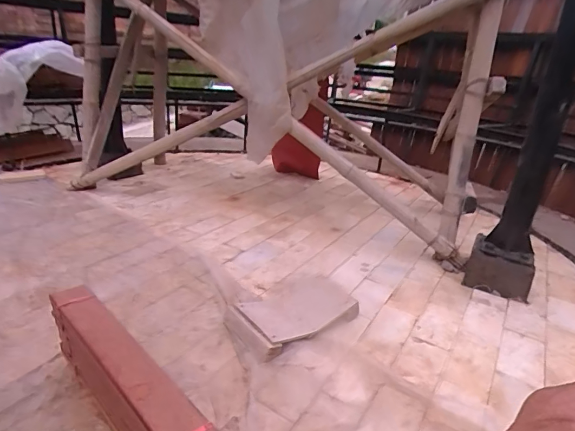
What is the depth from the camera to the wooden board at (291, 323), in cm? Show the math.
Opposite edges: (238, 337), (343, 288)
Real size parallel to the image plane ≈ 30.3 cm
Size in the image = √((343 - 238)² + (337 - 288)²) = 116 px
Focal length ≈ 390 px
Depth = focal length · real size / size in the image = 390 · 30.3 / 116 = 101.9 cm
